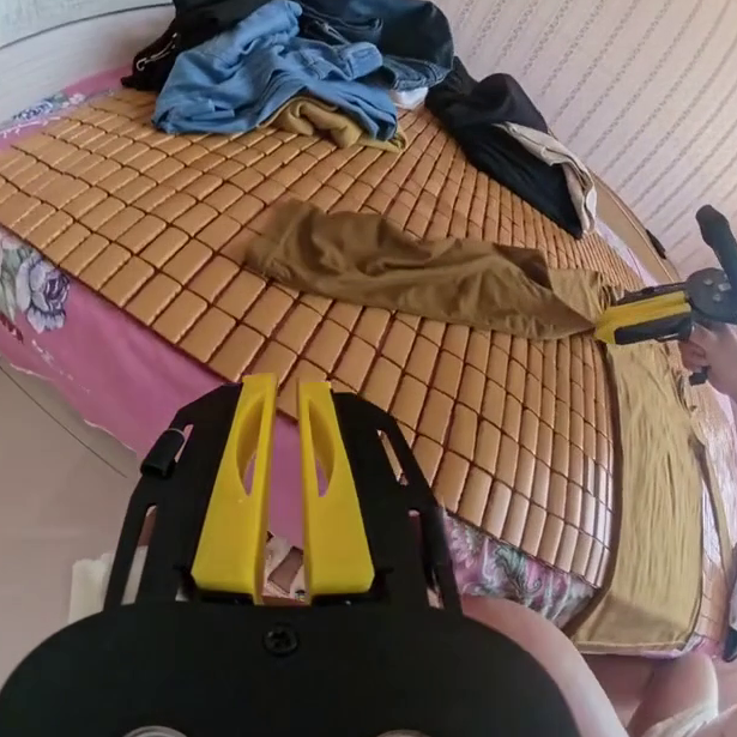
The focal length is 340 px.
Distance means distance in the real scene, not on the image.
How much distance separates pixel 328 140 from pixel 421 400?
0.348 metres

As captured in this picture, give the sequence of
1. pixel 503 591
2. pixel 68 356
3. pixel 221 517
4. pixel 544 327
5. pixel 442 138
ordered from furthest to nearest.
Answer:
pixel 442 138, pixel 544 327, pixel 503 591, pixel 68 356, pixel 221 517

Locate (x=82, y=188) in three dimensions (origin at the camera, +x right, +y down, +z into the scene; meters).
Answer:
(-0.244, -0.166, 0.200)

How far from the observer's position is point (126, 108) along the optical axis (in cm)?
26.9

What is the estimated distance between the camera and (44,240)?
0.169 metres

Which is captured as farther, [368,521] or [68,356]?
[68,356]

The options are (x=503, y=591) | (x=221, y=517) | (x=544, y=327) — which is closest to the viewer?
(x=221, y=517)

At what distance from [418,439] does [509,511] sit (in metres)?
0.099

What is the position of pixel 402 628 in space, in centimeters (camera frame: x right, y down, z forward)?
(0.8, 4.5, 4.9)

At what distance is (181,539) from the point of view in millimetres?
58

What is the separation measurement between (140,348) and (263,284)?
100 millimetres

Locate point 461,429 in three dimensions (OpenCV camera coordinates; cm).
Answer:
(7.2, 4.5, 25.2)

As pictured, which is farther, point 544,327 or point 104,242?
point 544,327

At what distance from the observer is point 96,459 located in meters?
0.530

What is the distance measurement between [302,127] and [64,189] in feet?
0.921

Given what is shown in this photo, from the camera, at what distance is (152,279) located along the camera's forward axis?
19.9 centimetres

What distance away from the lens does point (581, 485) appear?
0.968 ft

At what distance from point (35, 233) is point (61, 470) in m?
0.589

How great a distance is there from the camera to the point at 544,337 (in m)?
0.358

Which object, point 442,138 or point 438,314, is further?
point 442,138

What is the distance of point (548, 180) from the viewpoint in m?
0.568

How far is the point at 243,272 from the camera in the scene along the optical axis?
23.4 cm

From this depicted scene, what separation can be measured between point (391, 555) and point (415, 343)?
21.8 cm
